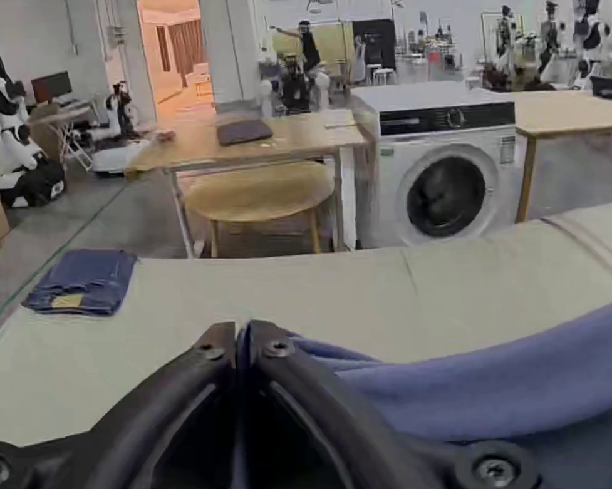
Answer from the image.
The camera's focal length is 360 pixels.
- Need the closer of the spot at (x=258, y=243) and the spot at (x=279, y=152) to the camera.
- The spot at (x=279, y=152).
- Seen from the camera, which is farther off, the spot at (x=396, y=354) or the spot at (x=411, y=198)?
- The spot at (x=411, y=198).
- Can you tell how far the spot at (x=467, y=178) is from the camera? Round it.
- ~1.4 m.
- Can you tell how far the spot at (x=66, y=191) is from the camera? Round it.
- ~3.1 m.
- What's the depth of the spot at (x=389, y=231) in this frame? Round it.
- ~1.4 m.
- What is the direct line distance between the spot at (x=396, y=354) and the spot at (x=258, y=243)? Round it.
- ~1.5 m.
